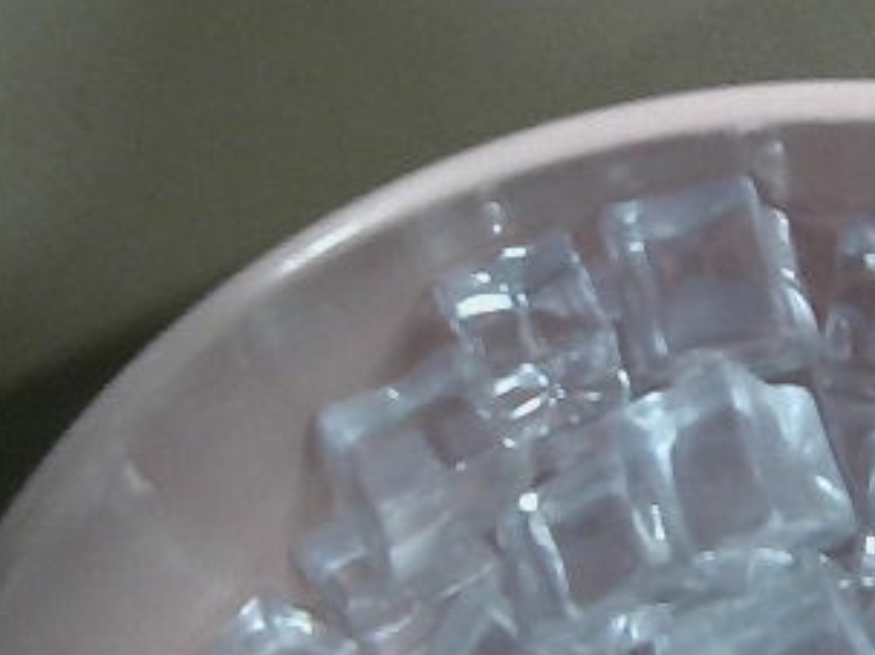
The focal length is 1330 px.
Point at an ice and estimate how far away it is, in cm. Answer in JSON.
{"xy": [703, 258], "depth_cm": 16.7}
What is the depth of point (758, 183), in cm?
16.3
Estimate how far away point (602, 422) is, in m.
0.172
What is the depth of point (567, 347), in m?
0.171
